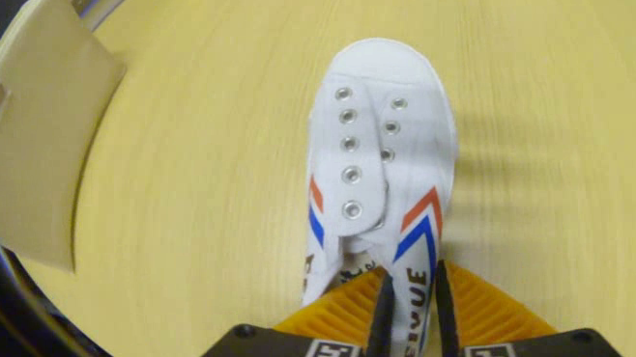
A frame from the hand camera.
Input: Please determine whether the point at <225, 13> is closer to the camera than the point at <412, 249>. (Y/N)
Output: N
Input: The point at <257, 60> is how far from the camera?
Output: 9.7 inches
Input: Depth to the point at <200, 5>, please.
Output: 12.1 inches
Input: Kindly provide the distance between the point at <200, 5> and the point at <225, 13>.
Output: 2.4 inches
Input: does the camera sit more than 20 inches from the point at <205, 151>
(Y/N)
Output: N
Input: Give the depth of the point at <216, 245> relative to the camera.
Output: 7.5 inches
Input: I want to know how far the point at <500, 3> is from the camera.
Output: 8.6 inches
